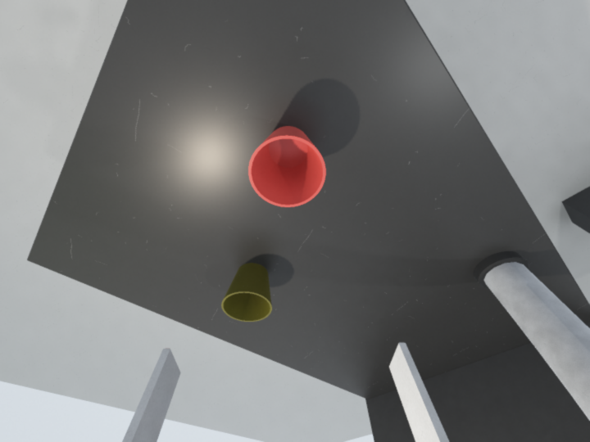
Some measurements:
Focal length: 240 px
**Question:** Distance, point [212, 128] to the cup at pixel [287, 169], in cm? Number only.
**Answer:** 11.4

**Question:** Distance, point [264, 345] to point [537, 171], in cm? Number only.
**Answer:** 163.9

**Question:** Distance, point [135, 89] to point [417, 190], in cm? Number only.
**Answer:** 41.6

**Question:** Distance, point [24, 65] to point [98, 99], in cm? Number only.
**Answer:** 122.2

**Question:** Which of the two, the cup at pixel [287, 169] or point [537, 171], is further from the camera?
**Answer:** point [537, 171]

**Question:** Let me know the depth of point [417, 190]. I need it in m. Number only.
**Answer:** 0.384

